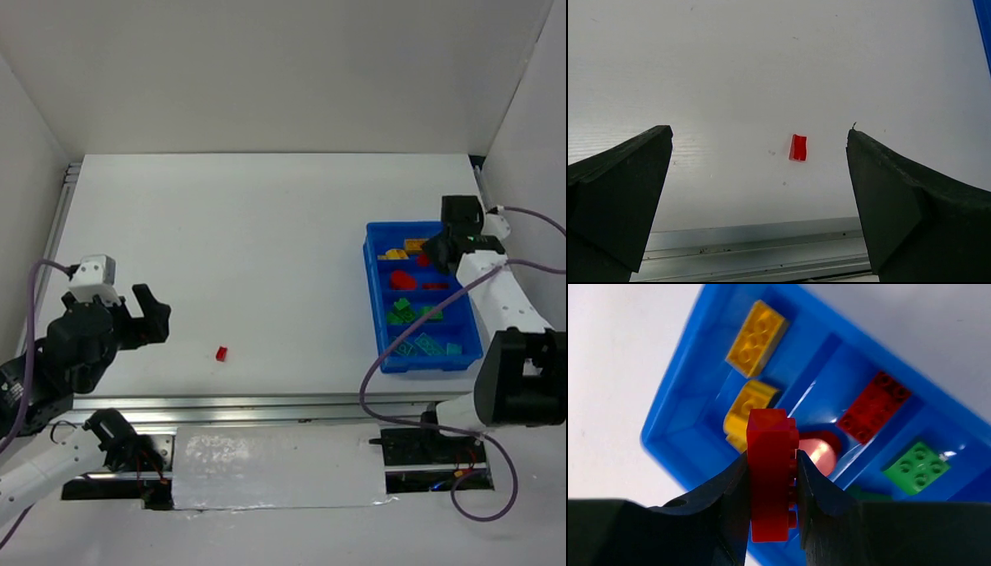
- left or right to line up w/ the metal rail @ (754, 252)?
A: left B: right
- A
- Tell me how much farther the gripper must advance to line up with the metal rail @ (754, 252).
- 1.6 centimetres
